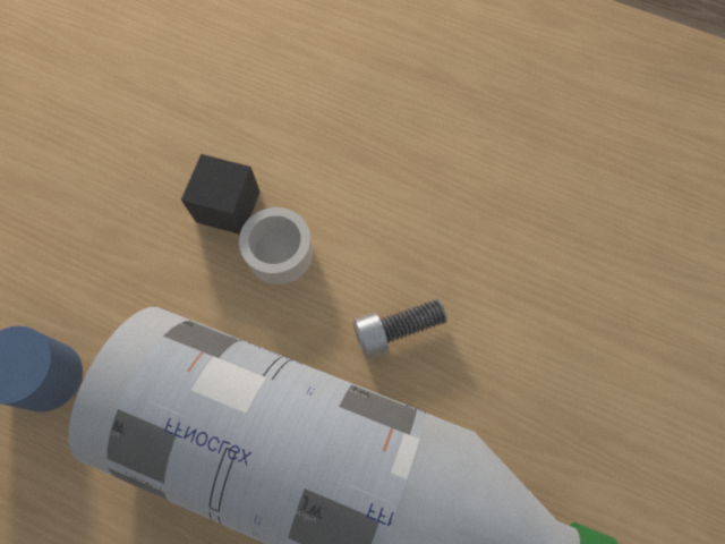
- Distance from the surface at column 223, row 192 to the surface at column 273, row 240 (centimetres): 3
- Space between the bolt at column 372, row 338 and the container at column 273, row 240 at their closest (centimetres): 3
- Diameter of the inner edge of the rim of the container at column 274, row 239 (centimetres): 2
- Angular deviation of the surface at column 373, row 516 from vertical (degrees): 74
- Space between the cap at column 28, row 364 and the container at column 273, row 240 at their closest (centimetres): 8
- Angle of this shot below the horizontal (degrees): 70
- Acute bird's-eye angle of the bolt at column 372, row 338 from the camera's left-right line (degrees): 19
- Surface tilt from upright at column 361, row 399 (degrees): 35
